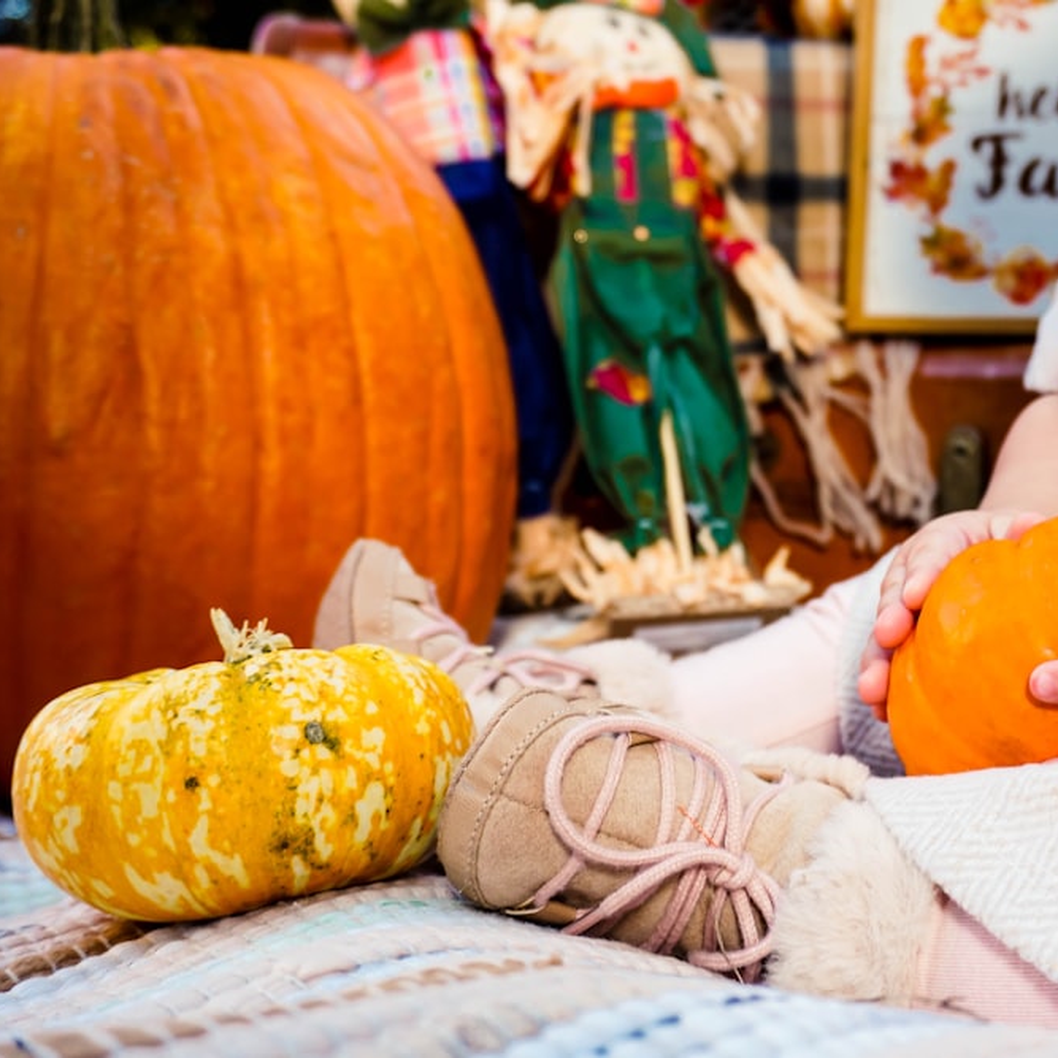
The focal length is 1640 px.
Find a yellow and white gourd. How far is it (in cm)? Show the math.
Location: (238, 776)
Edge pixels: (16, 817), (470, 735)
Size in the image = √((470 - 16)² + (817 - 735)²) = 461 px
Real size ≈ 10.1 cm
Depth = focal length · real size / size in the image = 1640 · 10.1 / 461 = 35.9 cm
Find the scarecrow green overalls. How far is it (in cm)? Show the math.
Location: (651, 329)
Edge pixels: (619, 107), (667, 535)
Size in the image = √((667 - 619)² + (535 - 107)²) = 431 px
Real size ≈ 19.3 cm
Depth = focal length · real size / size in the image = 1640 · 19.3 / 431 = 73.4 cm
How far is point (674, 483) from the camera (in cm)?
74.1
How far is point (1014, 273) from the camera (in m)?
0.806
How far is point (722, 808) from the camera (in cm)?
36.7
